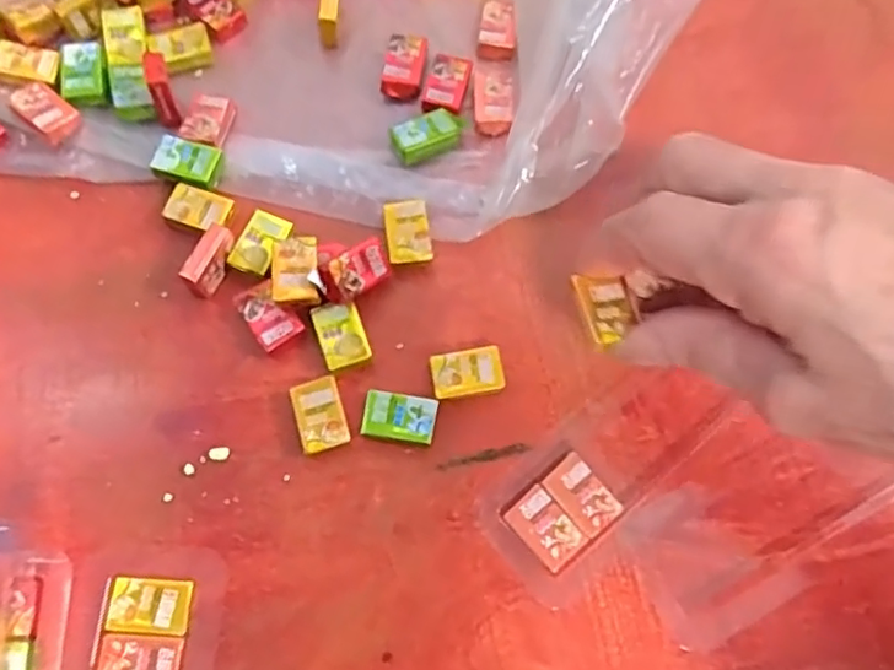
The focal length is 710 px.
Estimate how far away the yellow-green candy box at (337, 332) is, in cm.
26.6
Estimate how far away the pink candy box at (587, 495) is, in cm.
24.9
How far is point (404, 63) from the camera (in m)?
0.306
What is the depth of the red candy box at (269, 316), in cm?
26.8
